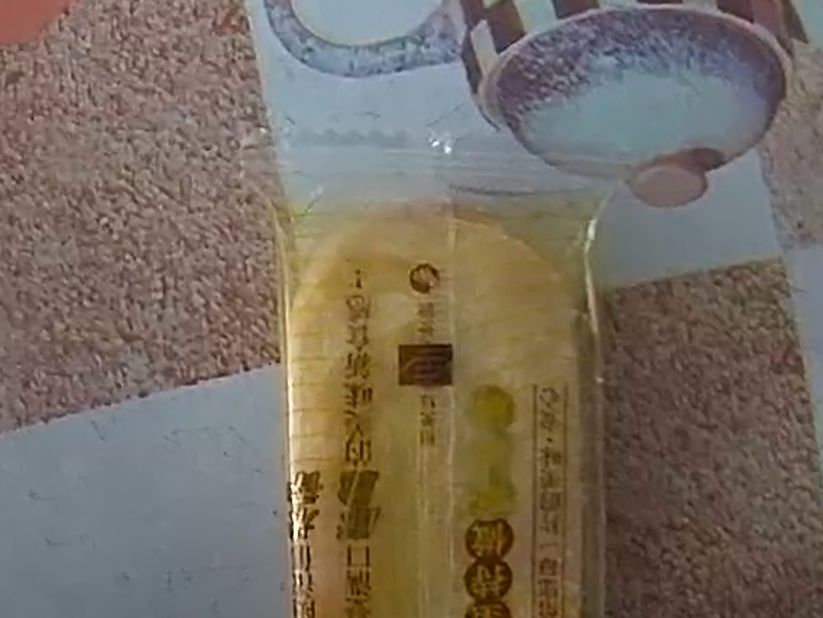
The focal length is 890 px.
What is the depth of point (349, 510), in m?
0.11
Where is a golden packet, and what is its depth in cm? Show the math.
Position in the image: (443, 410)
Opposite edges: (290, 533), (597, 529)
Size in pixels = sqrt((597 - 290)^2 + (533 - 529)^2) = 307 px
Actual size: about 3.8 cm
Distance = focal length * actual size / size in pixels = 890 * 3.8 / 307 = 11.0 cm
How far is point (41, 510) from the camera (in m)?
0.12
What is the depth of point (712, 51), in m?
0.11
